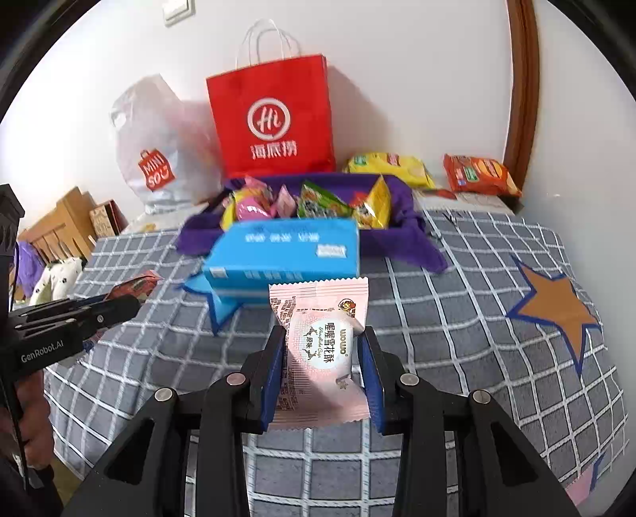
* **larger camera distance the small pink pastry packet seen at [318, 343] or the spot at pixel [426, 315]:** the spot at pixel [426, 315]
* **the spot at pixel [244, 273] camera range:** 22.3cm
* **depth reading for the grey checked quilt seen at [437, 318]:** 22.3cm
